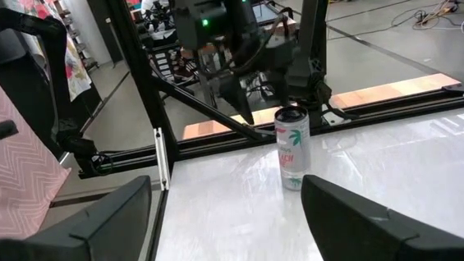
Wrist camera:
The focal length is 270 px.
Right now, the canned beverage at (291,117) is 376 millimetres from the gripper tips.
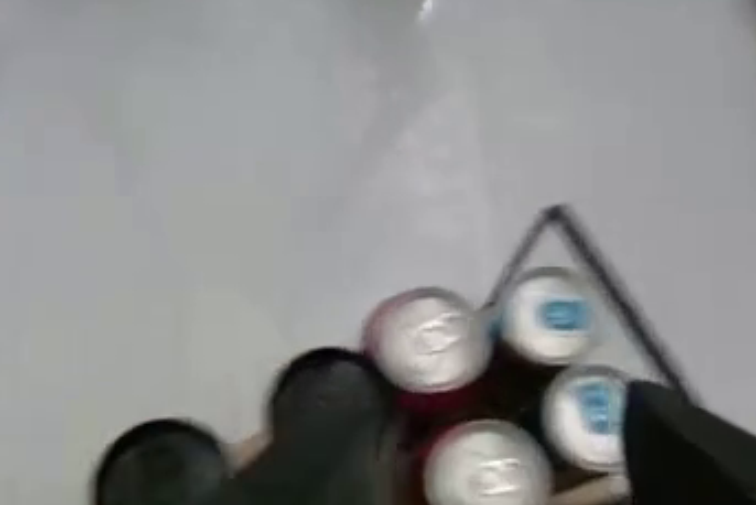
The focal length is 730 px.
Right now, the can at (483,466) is 232 millimetres from the gripper tips.
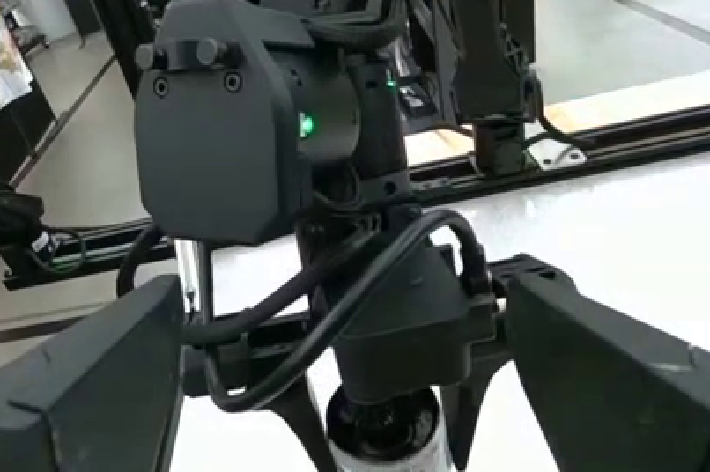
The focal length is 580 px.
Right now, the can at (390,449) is 164 millimetres from the gripper tips.
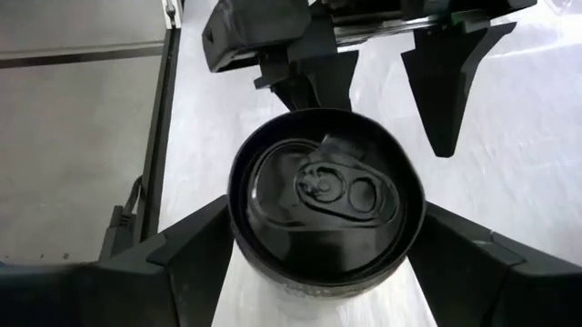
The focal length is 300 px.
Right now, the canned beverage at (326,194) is 22 millimetres from the gripper tips.
